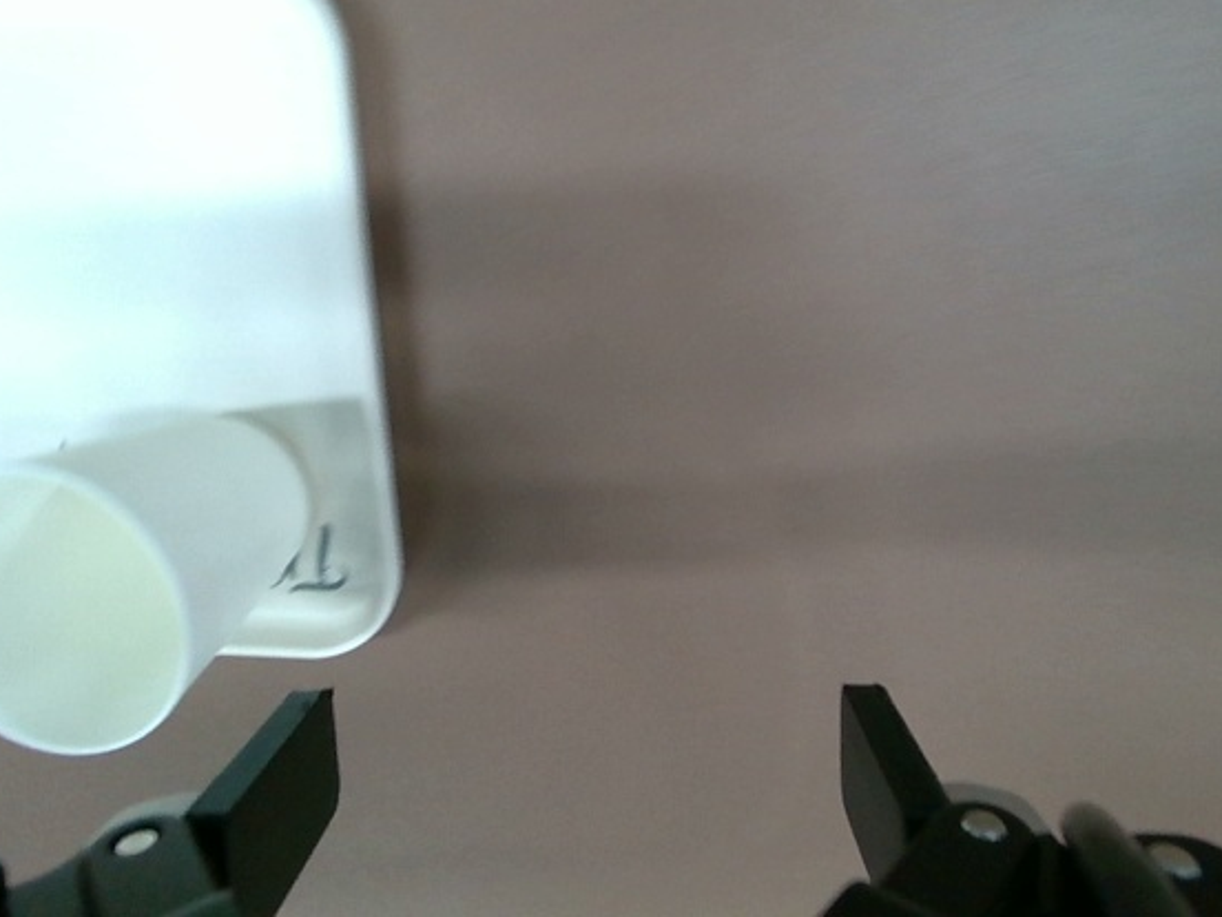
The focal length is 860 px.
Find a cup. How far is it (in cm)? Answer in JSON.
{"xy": [96, 568], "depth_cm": 24.6}
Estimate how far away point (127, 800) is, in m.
0.328
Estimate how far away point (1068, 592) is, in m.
0.267
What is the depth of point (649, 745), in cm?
29.7
